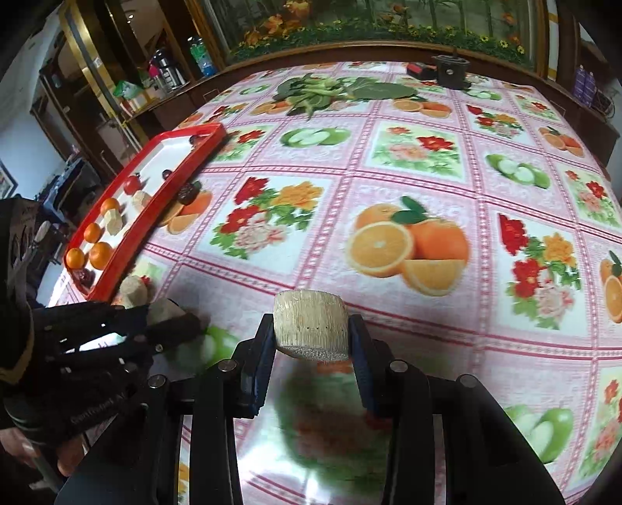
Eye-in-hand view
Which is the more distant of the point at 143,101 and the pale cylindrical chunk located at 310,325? point at 143,101
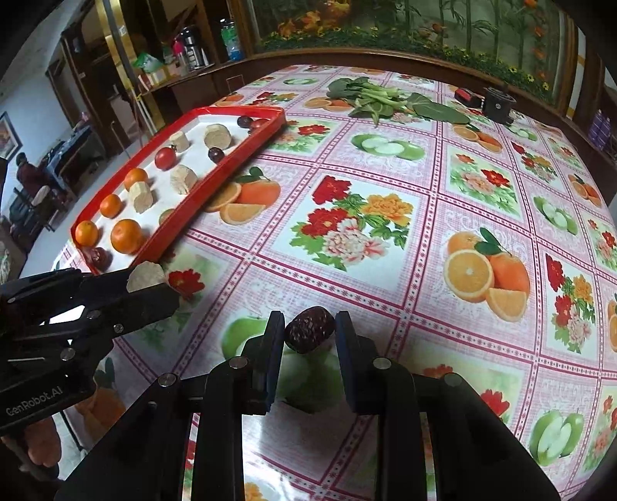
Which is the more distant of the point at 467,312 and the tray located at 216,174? tray located at 216,174
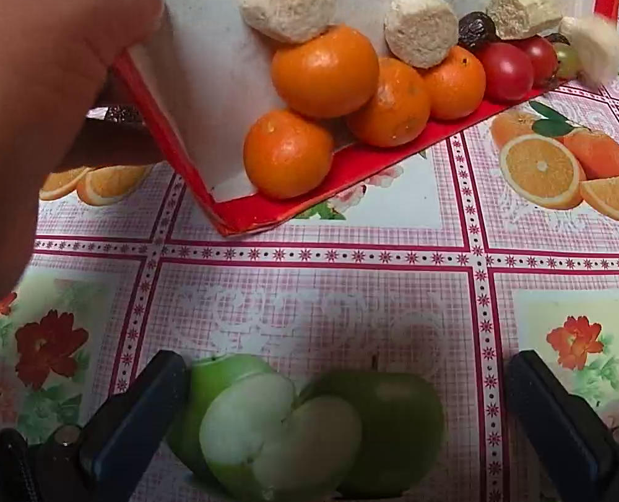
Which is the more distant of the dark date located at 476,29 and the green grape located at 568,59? green grape
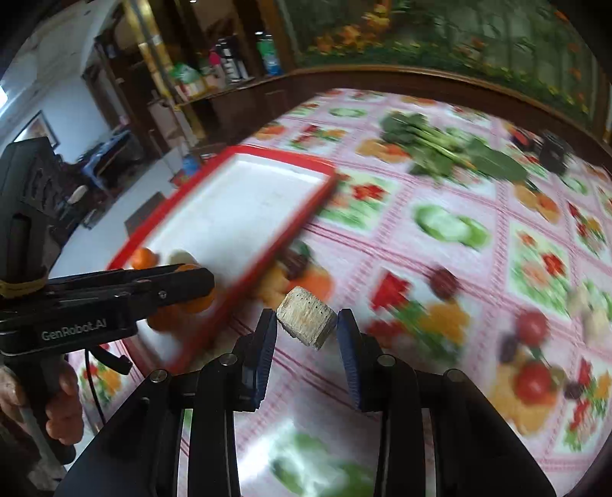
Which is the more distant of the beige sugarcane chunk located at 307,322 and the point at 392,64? point at 392,64
